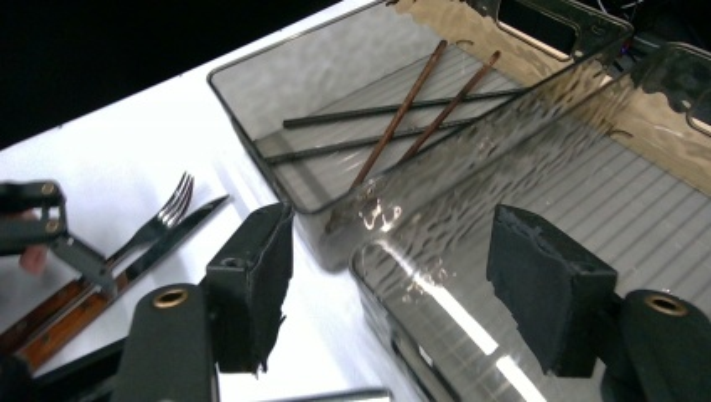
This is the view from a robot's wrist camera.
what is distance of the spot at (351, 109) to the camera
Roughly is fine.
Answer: Looks like 337 mm.
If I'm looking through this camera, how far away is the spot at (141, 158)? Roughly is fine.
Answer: The camera is 328 mm from the spot at (141, 158).
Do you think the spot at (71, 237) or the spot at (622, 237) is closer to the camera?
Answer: Closer: the spot at (71, 237)
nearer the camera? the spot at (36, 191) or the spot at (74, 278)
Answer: The spot at (36, 191) is closest.
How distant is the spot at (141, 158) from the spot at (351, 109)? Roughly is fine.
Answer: About 195 mm, straight-line.
